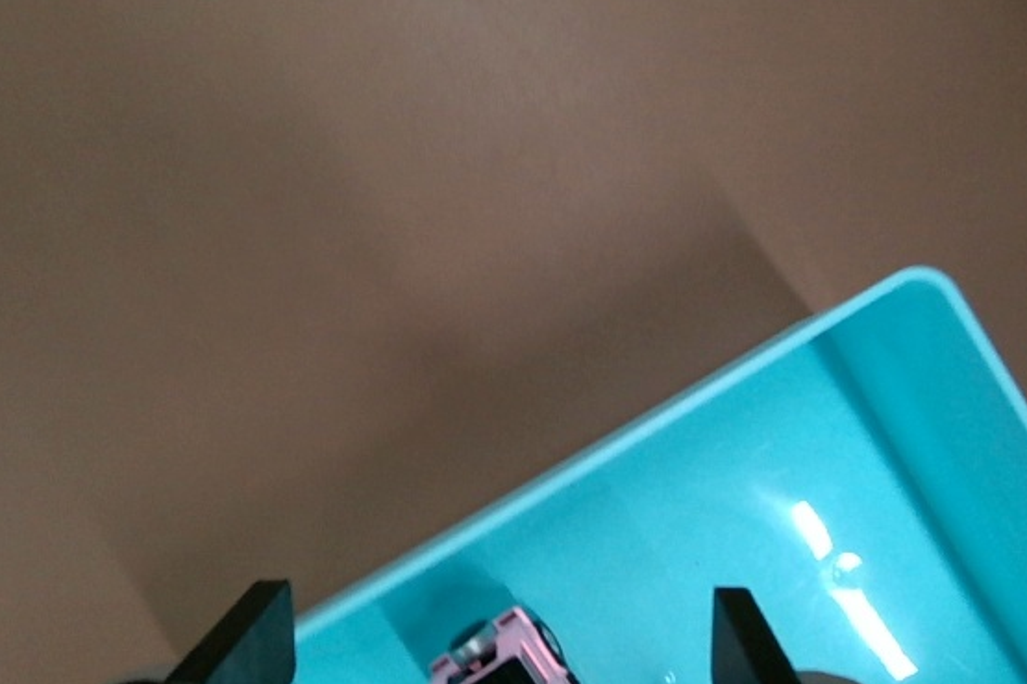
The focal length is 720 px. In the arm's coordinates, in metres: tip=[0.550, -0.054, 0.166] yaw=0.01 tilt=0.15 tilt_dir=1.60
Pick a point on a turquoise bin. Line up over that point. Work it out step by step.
Turquoise bin: at (866, 476)
Where the gripper would land: (531, 482)
Gap right in the image ≈ 0.157 m
Gap up in the image ≈ 0.000 m
Image right, in the arm's axes = (cos(yaw), sin(yaw)) = (cos(0.01), sin(0.01)) = (1.000, 0.010)
Image up, in the arm's axes = (-sin(yaw), cos(yaw)) = (-0.010, 1.000)
Move = gap right × image right + gap up × image up = 0.157 × (1.000, 0.010) + 0.000 × (-0.010, 1.000) = (0.157, 0.002) m
New position = tip + move = (0.550, -0.054) + (0.157, 0.002) = (0.707, -0.052) m
Length of the move = √(0.157² + 0.002²) = 0.157 m
Lined up already (within 0.02 m)? 0.157 ≥ 0.02, so no
